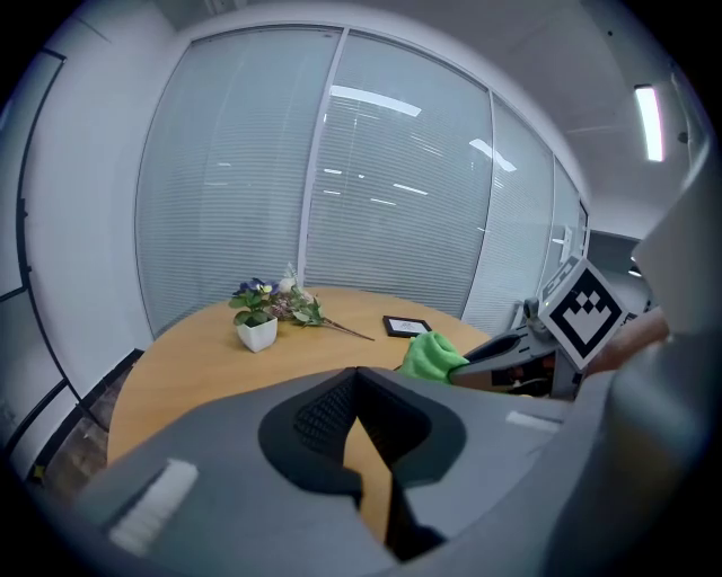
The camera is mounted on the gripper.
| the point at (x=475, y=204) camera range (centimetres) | 88.2 |
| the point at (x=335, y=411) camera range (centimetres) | 7.8 |
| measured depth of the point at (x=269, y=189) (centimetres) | 65.5 |
